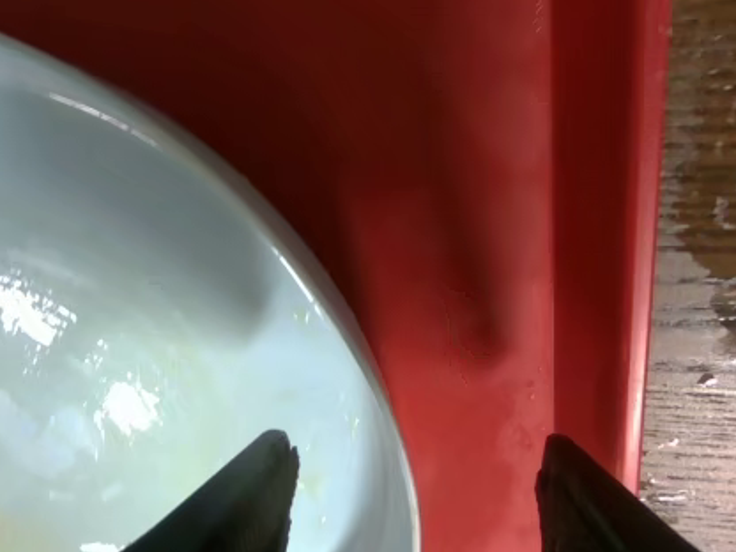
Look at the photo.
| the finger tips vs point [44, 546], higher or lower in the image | higher |
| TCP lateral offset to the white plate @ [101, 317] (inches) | left by 2.6 |
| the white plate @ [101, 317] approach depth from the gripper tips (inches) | 1.2 |
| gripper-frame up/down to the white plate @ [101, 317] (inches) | up by 0.3 |
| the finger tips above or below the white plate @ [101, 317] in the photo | below |
